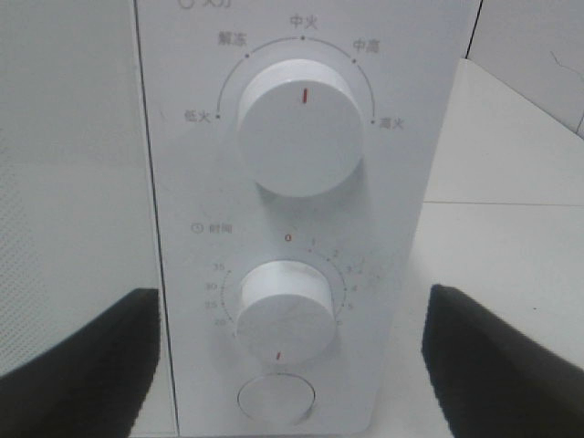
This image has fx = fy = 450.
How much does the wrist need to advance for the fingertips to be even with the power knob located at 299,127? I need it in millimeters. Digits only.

24

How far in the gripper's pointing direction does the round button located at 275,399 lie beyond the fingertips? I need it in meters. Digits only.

0.066

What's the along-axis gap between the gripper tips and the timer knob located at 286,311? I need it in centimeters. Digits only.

3.6

